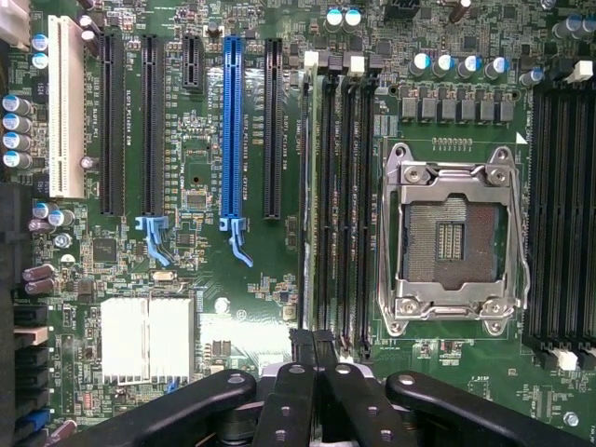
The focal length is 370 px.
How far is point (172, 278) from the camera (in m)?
0.194
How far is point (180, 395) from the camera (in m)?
0.090
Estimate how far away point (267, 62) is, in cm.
18.7
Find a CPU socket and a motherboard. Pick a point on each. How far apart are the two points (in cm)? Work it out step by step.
CPU socket: at (452, 244), depth: about 19.6 cm
Motherboard: at (235, 174), depth: about 18.6 cm
Offset across the image: about 12.0 cm
Depth offset = 19.6 - 18.6 = 1.0 cm
Distance = sqrt(offset across the image^2 + depth offset^2) = sqrt(12.0^2 + 1.0^2) = 12.0 cm
